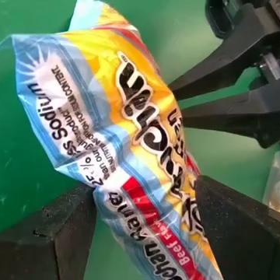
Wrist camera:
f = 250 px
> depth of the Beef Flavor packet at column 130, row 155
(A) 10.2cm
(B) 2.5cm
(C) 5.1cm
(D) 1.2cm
(A) 10.2cm
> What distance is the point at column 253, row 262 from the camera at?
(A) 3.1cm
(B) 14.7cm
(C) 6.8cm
(C) 6.8cm
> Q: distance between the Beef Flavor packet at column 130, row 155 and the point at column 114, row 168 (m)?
0.009m
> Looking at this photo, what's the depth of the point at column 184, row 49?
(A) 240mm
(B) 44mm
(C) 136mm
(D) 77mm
(A) 240mm
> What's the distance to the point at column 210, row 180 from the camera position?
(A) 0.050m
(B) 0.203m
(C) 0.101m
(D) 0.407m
(C) 0.101m
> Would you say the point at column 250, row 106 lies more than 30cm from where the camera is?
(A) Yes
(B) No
(B) No
